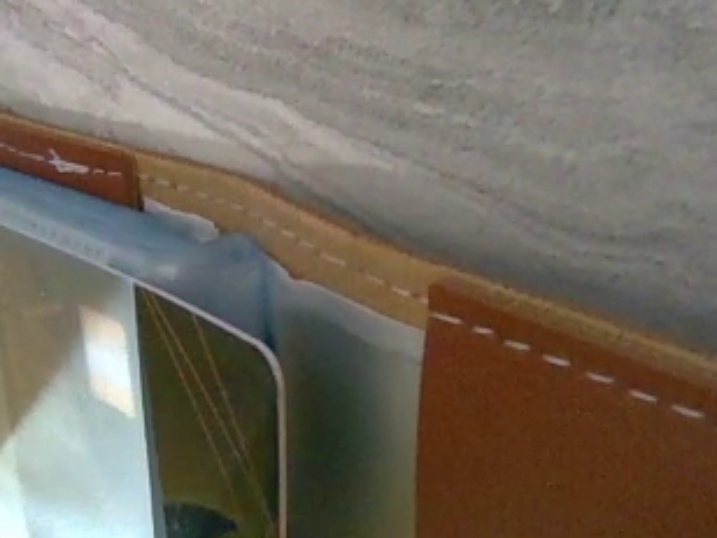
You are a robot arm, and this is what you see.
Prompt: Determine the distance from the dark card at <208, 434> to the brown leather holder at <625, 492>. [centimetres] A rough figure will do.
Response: That's roughly 4 cm.

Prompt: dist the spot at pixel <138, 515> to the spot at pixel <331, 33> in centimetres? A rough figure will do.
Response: Close to 6 cm.

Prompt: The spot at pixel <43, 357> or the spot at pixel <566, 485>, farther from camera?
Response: That would be the spot at pixel <43, 357>.

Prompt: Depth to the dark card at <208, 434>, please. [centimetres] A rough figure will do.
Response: Estimated at 9 cm.

